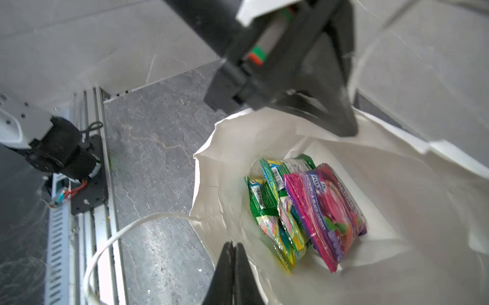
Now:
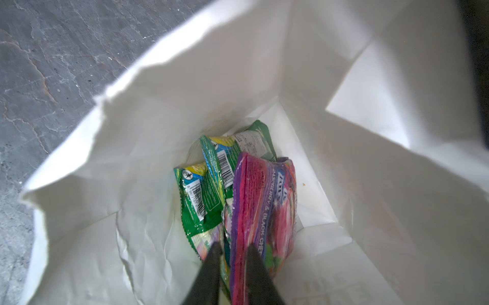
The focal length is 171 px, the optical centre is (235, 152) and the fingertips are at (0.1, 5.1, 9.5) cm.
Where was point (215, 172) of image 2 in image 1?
[270, 180]
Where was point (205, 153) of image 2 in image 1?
[263, 168]
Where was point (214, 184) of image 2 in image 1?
[270, 188]
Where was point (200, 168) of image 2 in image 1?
[260, 180]
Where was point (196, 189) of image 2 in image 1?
[258, 190]
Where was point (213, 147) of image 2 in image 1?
[268, 165]
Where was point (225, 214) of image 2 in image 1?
[279, 207]
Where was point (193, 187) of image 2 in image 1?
[256, 189]
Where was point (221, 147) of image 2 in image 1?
[274, 165]
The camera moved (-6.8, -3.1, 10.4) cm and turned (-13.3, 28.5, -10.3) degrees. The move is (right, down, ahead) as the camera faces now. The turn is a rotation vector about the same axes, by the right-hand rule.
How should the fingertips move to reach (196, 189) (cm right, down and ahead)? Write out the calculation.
In image 1: (258, 190)
Lens distortion: small, but non-square pixels can throw off triangulation
Depth by eye ≈ 15.9 cm
Right of the camera ≈ -3.6 cm
Down from the camera ≈ 3.2 cm
Offset = (right, down, depth) - fingertips = (-3.6, 3.2, 15.9) - (0.1, 5.1, 9.5) = (-3.7, -1.9, 6.4) cm
Between the fingers? no
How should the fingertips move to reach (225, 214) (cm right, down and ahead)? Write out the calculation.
In image 1: (279, 207)
Lens distortion: small
With the camera's turn undone = (279, 207) rotated by (13.3, -28.5, 10.3) degrees = (185, 164)
Disparity in y = 164 - 214 = -50 px
Pixels from centre = 164 - 152 = 12 px
Depth = (focal length · move down - pixels from centre · move ahead) / disparity = (171 · (-3.1) - 12 · 10.4) / (-50) = (-530.1 - 124.8) / (-50) = -654.9 / (-50) = 13.1 cm
Right of the camera ≈ -0.8 cm
Down from the camera ≈ 4.4 cm
Offset = (right, down, depth) - fingertips = (-0.8, 4.4, 13.1) - (0.1, 5.1, 9.5) = (-0.9, -0.7, 3.6) cm
Between the fingers? no
